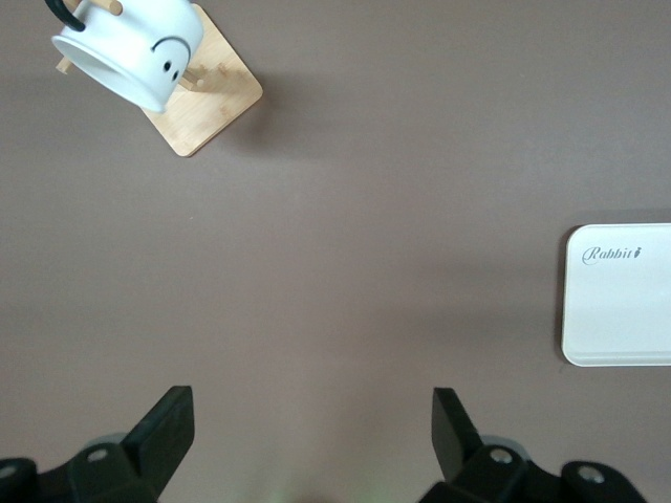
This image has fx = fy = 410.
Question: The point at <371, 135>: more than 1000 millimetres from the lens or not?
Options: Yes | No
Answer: No

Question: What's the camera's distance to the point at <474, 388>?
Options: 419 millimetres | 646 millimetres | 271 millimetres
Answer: 646 millimetres

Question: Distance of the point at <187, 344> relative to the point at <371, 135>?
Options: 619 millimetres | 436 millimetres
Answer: 436 millimetres

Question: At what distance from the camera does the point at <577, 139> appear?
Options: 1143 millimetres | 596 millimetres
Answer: 596 millimetres

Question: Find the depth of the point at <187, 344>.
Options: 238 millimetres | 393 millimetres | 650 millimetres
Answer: 650 millimetres

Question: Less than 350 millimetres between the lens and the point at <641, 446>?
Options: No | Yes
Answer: No

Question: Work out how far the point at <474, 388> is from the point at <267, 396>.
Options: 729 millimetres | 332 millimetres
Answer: 332 millimetres

